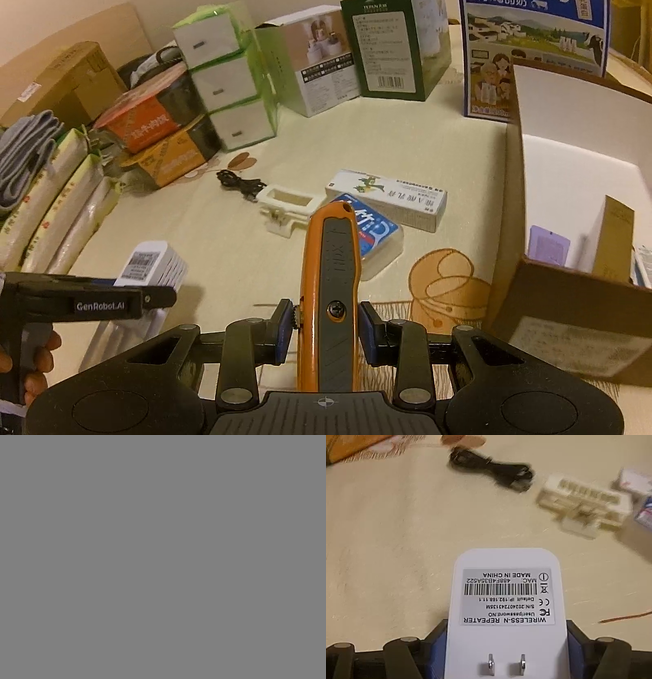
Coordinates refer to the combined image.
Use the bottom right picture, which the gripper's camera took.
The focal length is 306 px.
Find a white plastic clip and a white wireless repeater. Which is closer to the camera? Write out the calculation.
White plastic clip: pixel (583, 501), depth: about 27.1 cm
White wireless repeater: pixel (506, 619), depth: about 13.5 cm
Compare the depths: 13.5 < 27.1
Closer to the camera: white wireless repeater
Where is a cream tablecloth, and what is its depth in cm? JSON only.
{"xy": [353, 546], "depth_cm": 26.2}
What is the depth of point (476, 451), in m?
0.354
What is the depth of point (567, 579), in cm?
25.4
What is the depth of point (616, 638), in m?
0.223
